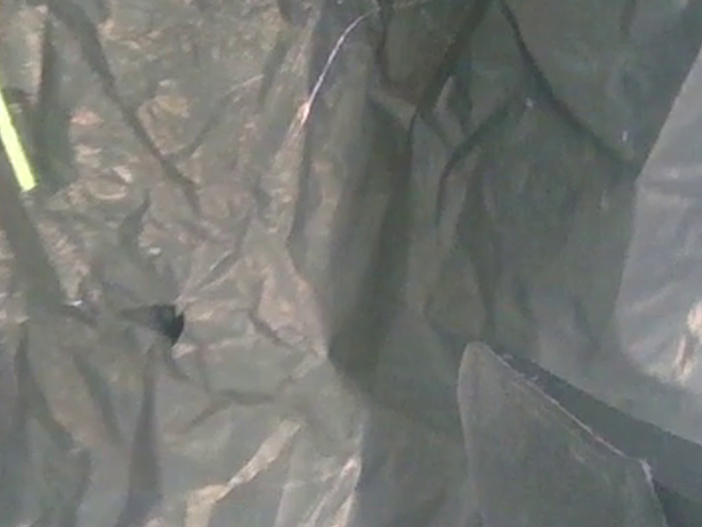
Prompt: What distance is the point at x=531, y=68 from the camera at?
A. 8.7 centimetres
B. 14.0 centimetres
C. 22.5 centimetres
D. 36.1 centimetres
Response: C

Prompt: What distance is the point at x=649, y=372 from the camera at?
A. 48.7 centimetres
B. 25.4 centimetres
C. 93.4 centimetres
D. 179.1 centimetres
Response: B

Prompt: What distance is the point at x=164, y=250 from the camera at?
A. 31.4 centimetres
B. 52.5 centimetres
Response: A

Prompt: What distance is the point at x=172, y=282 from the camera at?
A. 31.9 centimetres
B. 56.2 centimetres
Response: A

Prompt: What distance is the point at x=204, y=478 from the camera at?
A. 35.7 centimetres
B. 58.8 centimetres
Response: A

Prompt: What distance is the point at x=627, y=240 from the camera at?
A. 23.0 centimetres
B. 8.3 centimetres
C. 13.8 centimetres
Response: A

